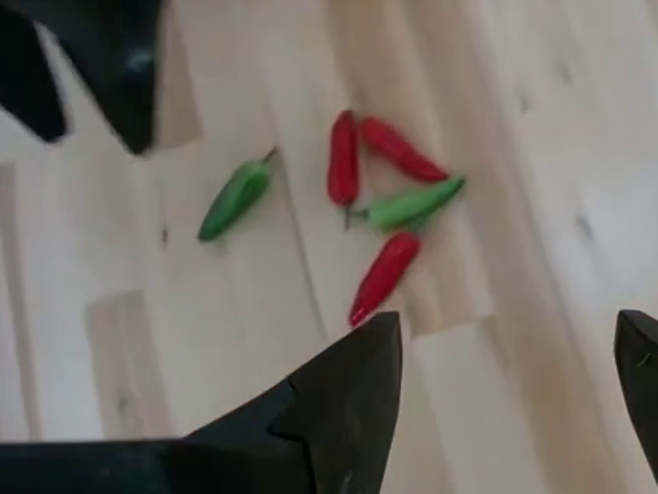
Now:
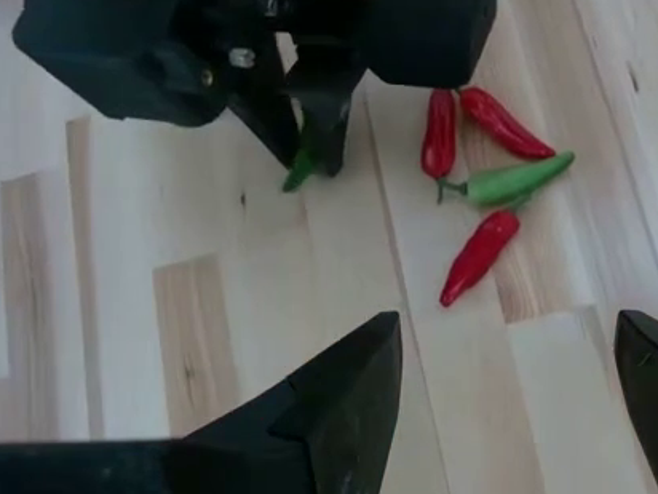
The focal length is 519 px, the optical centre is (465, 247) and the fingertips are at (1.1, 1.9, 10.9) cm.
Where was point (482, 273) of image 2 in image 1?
[387, 292]
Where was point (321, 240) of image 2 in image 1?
[240, 271]
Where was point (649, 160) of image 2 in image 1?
[537, 175]
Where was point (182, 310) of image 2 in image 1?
[114, 344]
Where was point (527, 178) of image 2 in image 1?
[425, 201]
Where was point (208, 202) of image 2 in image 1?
[132, 241]
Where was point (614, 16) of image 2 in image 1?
[502, 41]
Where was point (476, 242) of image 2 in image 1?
[381, 264]
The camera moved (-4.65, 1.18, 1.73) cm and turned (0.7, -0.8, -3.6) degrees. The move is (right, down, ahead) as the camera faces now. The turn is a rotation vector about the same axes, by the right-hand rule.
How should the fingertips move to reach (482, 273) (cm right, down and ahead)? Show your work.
In image 1: (387, 292)
Lens distortion: small
Without the rotation = (387, 292) rotated by (-0.7, 0.8, 3.6) degrees = (391, 294)
Shift in x = 391 − 482 = -91 px
Pixels from centre = 391 − 465 = -74 px
Depth = (focal length × move right − pixels from centre × move ahead) ÷ shift = (519 × (-4.65) − (-74) × 1.73) ÷ (-91) = (-2413.35 − (-128.02)) ÷ (-91) = -2285.33 ÷ (-91) = 25.1 cm
Right of the camera = (x − centre x) × depth ÷ focal length = (482 − 465) × 25.1 ÷ 519 = 0.8 cm
Down from the camera = (y − centre y) × depth ÷ focal length = (273 − 247) × 25.1 ÷ 519 = 1.3 cm
From the fingertips = (right, down, depth) − fingertips = (0.8, 1.3, 25.1) − (1.1, 1.9, 10.9) = (-0.3, -0.6, 14.2) cm
Would closing now pinch that exact spot? no
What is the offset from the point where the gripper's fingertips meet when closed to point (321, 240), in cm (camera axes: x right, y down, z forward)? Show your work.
In image 1: (240, 271)
Lens distortion: small
Without the rotation = (240, 271) rotated by (-0.7, 0.8, 3.6) degrees = (247, 263)
Shift in x = 247 − 321 = -74 px
Pixels from centre = 247 − 465 = -218 px
Depth = (focal length × move right − pixels from centre × move ahead) ÷ shift = (519 × (-4.65) − (-218) × 1.73) ÷ (-74) = (-2413.35 − (-377.14)) ÷ (-74) = -2036.21 ÷ (-74) = 27.5 cm
Right of the camera = (x − centre x) × depth ÷ focal length = (321 − 465) × 27.5 ÷ 519 = -7.6 cm
Down from the camera = (y − centre y) × depth ÷ focal length = (240 − 247) × 27.5 ÷ 519 = -0.4 cm
From the fingertips = (right, down, depth) − fingertips = (-7.6, -0.4, 27.5) − (1.1, 1.9, 10.9) = (-8.7, -2.3, 16.6) cm
Would closing now pinch that exact spot? no
